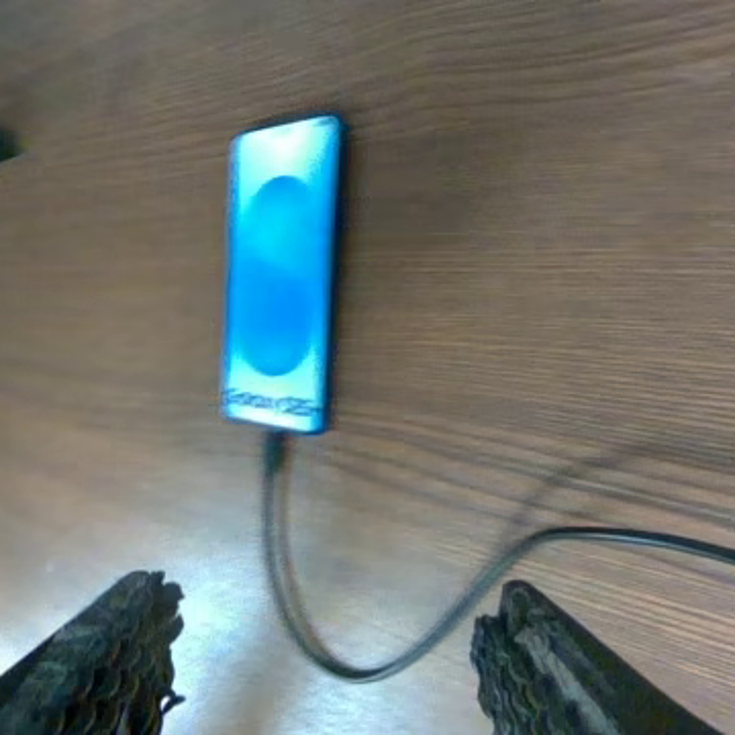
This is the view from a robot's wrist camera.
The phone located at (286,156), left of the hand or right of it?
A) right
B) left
B
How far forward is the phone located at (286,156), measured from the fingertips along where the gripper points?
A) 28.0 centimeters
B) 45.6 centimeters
A
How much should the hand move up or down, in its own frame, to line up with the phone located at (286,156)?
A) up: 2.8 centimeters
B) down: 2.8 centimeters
A
